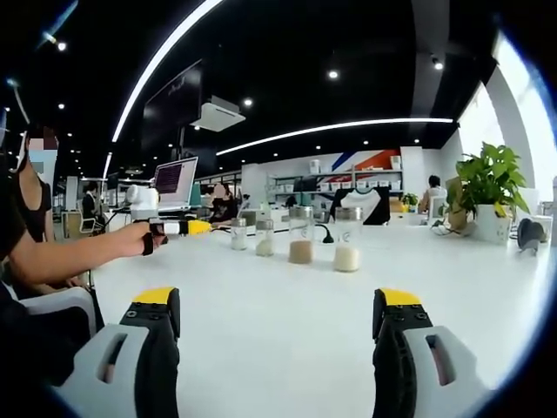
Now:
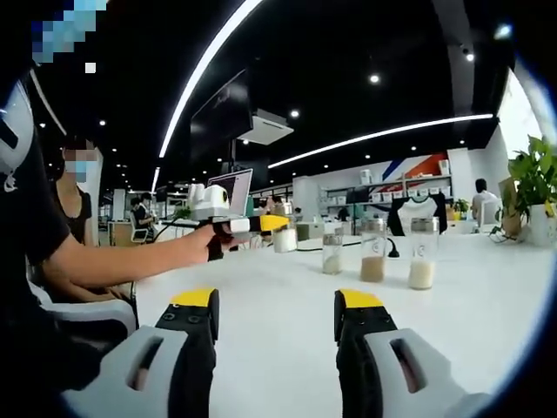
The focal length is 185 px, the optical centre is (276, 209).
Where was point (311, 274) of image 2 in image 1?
[246, 257]
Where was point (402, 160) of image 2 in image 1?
[353, 153]
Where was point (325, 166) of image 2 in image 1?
[275, 155]
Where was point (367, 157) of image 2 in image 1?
[318, 148]
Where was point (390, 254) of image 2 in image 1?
[324, 240]
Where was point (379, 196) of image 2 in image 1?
[327, 186]
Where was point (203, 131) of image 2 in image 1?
[155, 117]
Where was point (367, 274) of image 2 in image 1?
[296, 257]
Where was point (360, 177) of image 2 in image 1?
[309, 166]
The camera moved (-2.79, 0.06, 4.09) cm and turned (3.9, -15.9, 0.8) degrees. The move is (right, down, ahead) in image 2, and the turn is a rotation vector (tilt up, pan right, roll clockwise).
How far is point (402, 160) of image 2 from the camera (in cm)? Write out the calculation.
Match in image 1: (353, 153)
Lens distortion: too large to triangulate
Estimated depth ~ 429.0 cm
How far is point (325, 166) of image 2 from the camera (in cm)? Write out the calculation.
Match in image 1: (275, 155)
Lens distortion: small
Corrected for the turn = (275, 155) rotated by (-3.9, 15.9, -0.8) degrees = (326, 166)
Shift in x = 326 - 325 = 1 px, too small to triangulate
Estimated depth ~ 566.0 cm
